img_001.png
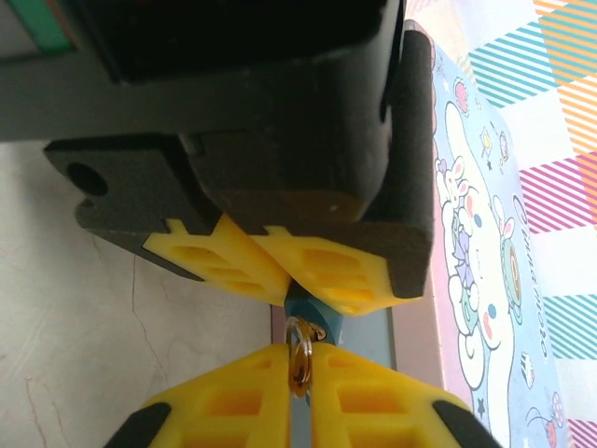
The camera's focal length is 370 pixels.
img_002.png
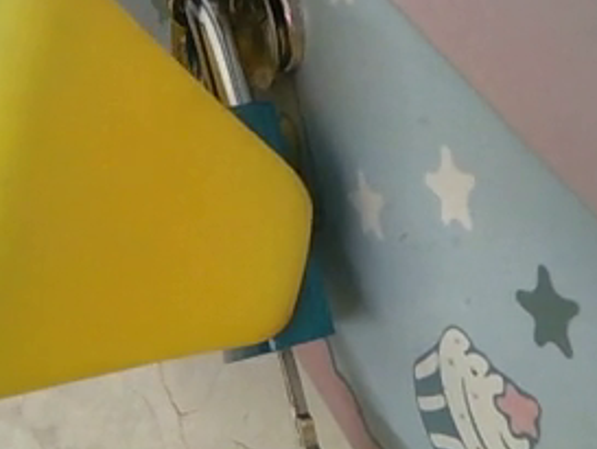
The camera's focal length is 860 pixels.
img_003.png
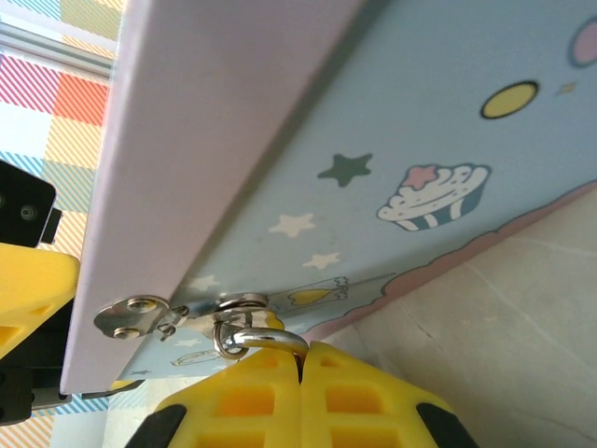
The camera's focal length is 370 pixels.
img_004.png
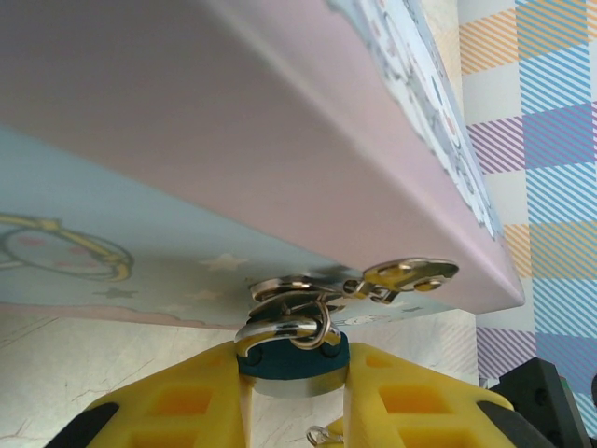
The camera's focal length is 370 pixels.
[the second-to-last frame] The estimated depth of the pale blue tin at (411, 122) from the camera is 2 inches.
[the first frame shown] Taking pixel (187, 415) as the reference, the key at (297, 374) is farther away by 1 inch.
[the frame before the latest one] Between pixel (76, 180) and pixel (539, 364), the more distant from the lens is pixel (76, 180).
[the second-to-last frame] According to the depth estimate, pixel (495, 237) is 3 inches from the camera.
